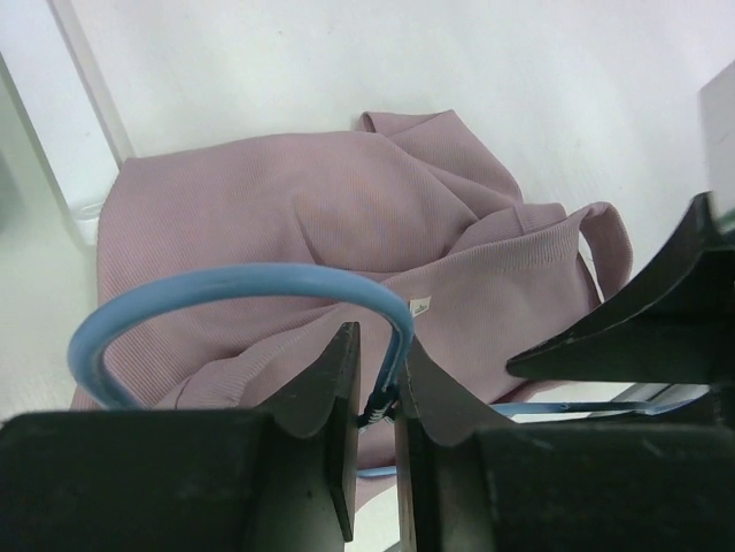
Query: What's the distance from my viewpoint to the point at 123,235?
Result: I'd estimate 213 millimeters.
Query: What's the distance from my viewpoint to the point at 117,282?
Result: I'd estimate 213 millimeters.
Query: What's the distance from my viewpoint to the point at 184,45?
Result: I'd estimate 263 millimeters.
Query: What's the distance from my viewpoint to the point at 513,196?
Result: I'd estimate 291 millimeters.
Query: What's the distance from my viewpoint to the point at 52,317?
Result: I'd estimate 230 millimeters.
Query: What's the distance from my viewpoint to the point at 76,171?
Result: I'd estimate 224 millimeters.
